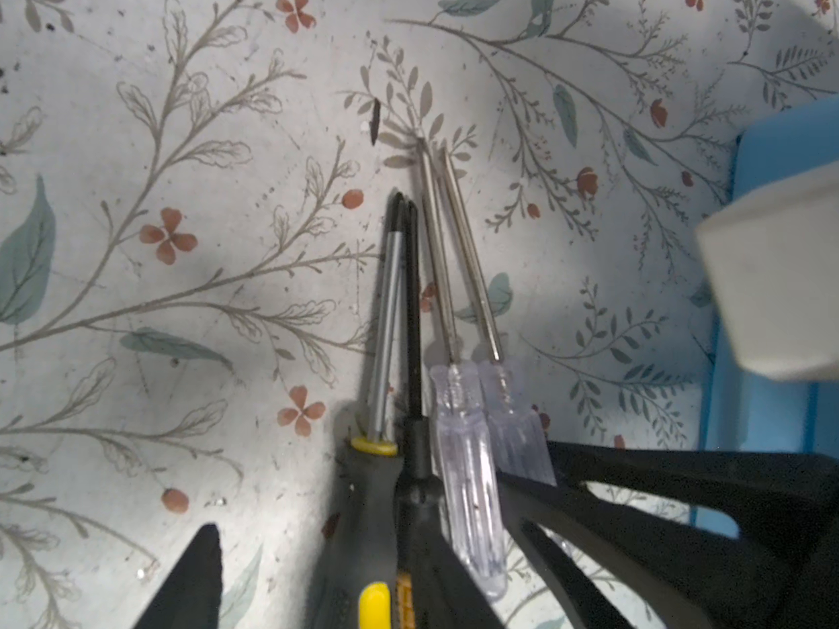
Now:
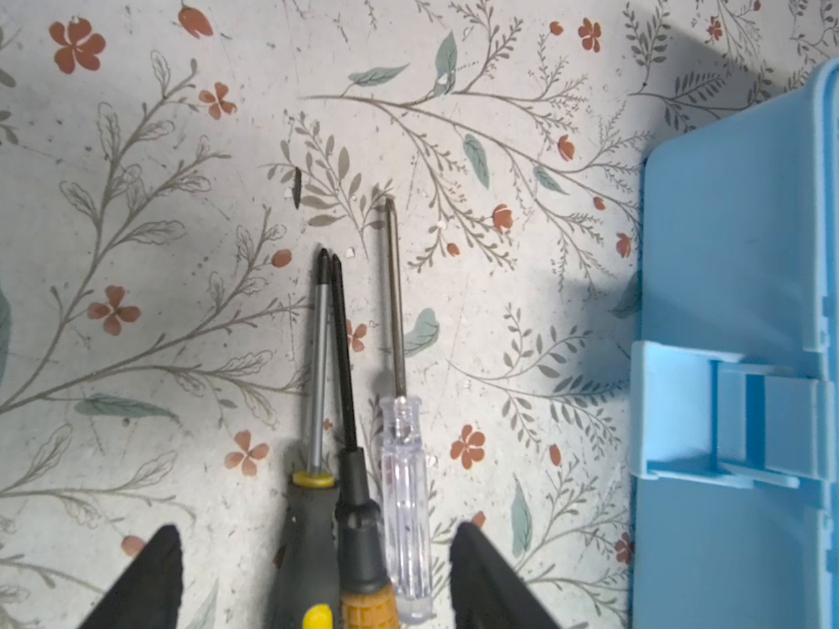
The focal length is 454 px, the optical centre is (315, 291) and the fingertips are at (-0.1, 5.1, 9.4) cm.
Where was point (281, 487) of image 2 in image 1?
[334, 452]
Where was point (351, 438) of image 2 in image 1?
[416, 406]
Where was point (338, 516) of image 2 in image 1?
[398, 489]
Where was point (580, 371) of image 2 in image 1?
[652, 359]
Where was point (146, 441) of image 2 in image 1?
[195, 386]
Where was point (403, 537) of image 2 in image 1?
[469, 516]
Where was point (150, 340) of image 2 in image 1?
[206, 274]
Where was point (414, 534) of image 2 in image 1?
[482, 513]
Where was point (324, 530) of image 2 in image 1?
[385, 502]
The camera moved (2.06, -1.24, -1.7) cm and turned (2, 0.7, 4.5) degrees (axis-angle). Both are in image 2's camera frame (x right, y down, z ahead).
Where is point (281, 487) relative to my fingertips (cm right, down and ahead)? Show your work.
Match in image 1: (334, 452)
Lens distortion: small
With the camera's turn undone = (334, 452) rotated by (-2, -0.7, -4.5) degrees = (342, 468)
Disparity in x = 342 - 281 = 61 px
Pixels from centre = 342 - 315 = 27 px
Depth = (focal length * move right - pixels from centre * move ahead) / disparity = (454 * 2.06 - 27 * (-1.7)) / 61 = (935.24 - (-45.9)) / 61 = 981.14 / 61 = 16.1 cm
Right of the camera ~ -1.2 cm
Down from the camera ~ 6.5 cm
Offset = (right, down, depth) - fingertips = (-1.2, 6.5, 16.1) - (-0.1, 5.1, 9.4) = (-1.1, 1.4, 6.7) cm
If I closed now, would that point be between the fingertips? no
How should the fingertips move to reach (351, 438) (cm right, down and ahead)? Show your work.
Match in image 1: (416, 406)
Lens distortion: small
With the camera's turn undone = (416, 406) rotated by (-2, -0.7, -4.5) degrees = (420, 415)
Disparity in x = 420 - 351 = 69 px
Pixels from centre = 420 - 315 = 105 px
Depth = (focal length * move right - pixels from centre * move ahead) / disparity = (454 * 2.06 - 105 * (-1.7)) / 69 = (935.24 - (-178.5)) / 69 = 1113.74 / 69 = 16.1 cm
Right of the camera ~ 1.3 cm
Down from the camera ~ 4.9 cm
Offset = (right, down, depth) - fingertips = (1.3, 4.9, 16.1) - (-0.1, 5.1, 9.4) = (1.4, -0.2, 6.7) cm
If I closed now, would that point be between the fingertips? no
